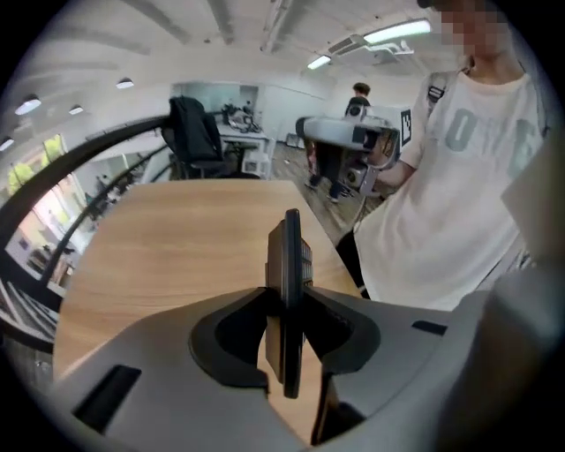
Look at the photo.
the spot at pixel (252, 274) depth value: 302 mm
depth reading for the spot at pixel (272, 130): 4031 mm
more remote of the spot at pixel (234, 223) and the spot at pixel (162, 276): the spot at pixel (234, 223)
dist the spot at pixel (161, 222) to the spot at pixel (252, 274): 338 mm
